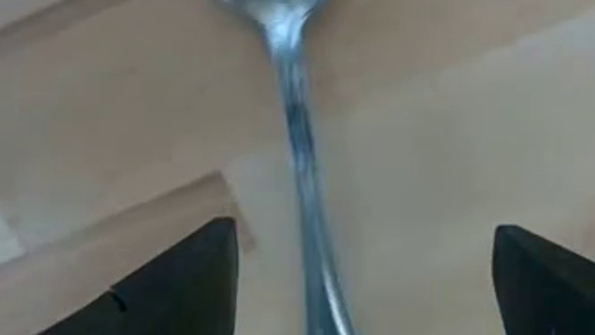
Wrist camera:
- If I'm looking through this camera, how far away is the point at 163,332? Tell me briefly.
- The point at 163,332 is at a depth of 2.7 inches.
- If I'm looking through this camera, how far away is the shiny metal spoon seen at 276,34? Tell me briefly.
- The shiny metal spoon seen at 276,34 is at a depth of 5.3 inches.
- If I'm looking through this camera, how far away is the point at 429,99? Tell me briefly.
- The point at 429,99 is at a depth of 5.7 inches.
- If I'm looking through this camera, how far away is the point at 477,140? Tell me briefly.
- The point at 477,140 is at a depth of 5.9 inches.
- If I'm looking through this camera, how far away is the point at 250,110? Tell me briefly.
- The point at 250,110 is at a depth of 5.6 inches.
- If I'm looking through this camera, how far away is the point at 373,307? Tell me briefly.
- The point at 373,307 is at a depth of 6.4 inches.
